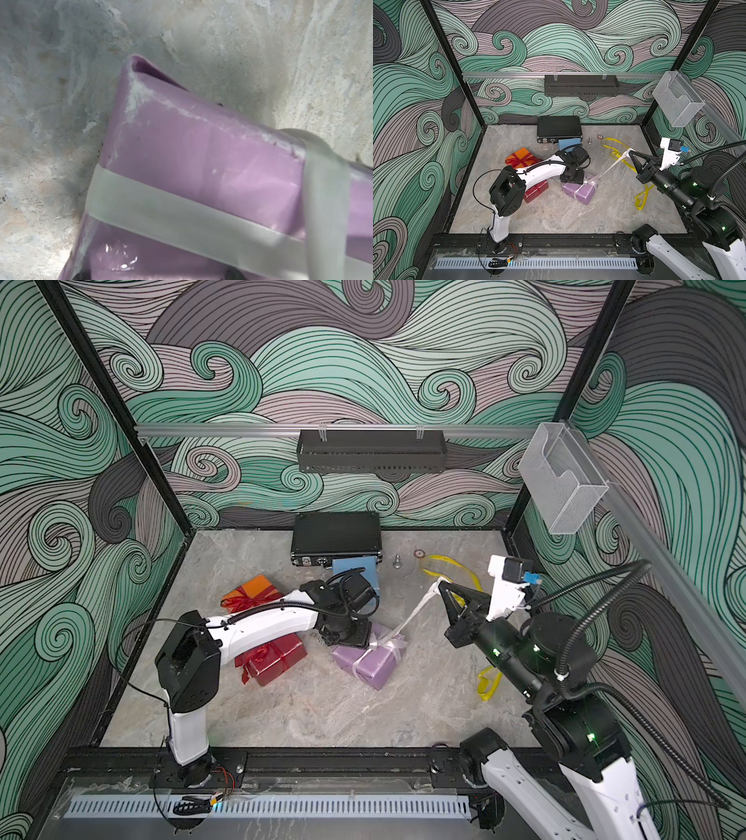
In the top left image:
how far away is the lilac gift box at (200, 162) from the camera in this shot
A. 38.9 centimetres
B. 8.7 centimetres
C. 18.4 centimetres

B. 8.7 centimetres

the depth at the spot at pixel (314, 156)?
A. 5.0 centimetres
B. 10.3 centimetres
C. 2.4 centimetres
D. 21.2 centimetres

B. 10.3 centimetres

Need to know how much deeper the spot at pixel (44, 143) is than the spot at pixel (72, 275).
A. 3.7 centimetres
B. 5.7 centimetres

B. 5.7 centimetres

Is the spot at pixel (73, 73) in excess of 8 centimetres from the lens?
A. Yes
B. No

A. Yes

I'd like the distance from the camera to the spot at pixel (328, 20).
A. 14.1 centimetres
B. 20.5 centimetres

B. 20.5 centimetres

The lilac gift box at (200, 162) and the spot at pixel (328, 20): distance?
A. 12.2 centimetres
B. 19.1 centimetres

B. 19.1 centimetres

